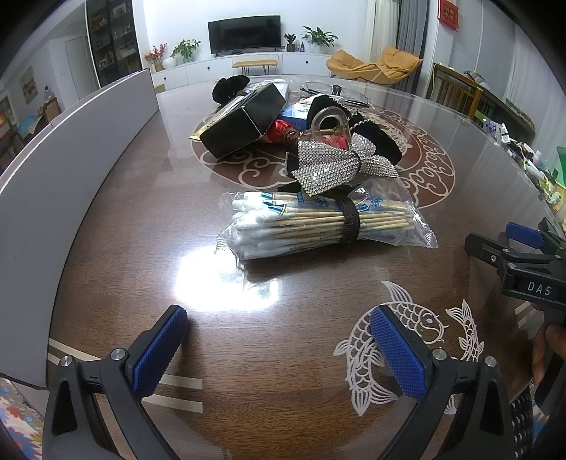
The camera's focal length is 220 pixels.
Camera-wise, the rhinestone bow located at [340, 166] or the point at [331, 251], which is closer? the rhinestone bow located at [340, 166]
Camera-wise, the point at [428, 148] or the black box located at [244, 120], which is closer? the black box located at [244, 120]
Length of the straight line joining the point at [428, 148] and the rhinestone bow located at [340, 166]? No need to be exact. 26 cm
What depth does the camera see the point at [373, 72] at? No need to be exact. 133 cm
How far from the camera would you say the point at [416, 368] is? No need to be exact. 6 cm
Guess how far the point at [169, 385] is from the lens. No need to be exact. 11 cm
